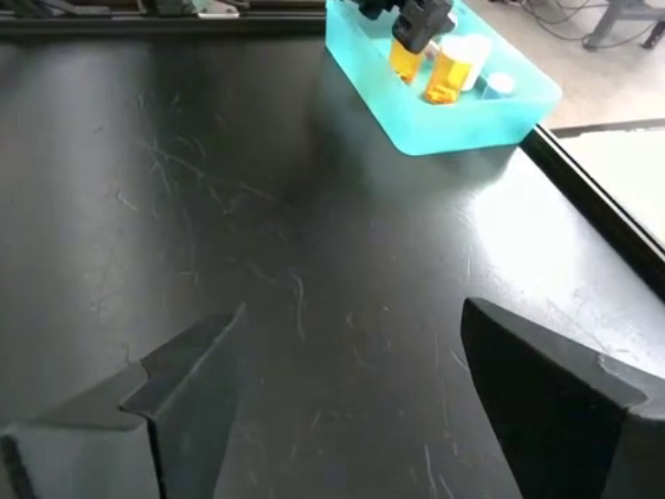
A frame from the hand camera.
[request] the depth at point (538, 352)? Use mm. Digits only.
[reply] 79
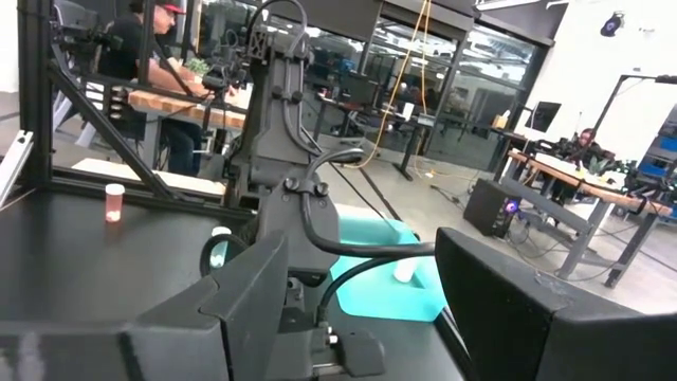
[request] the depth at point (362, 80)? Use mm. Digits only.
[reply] 4262
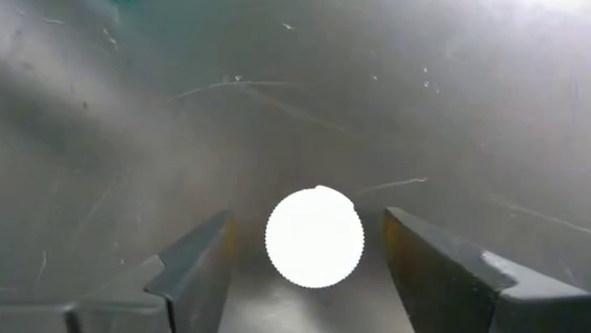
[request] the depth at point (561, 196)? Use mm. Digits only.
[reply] 149
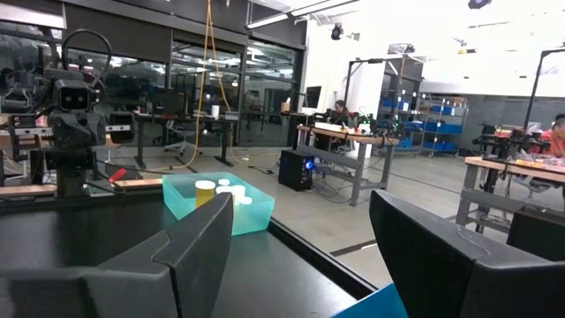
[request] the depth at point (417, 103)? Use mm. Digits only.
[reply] 5618
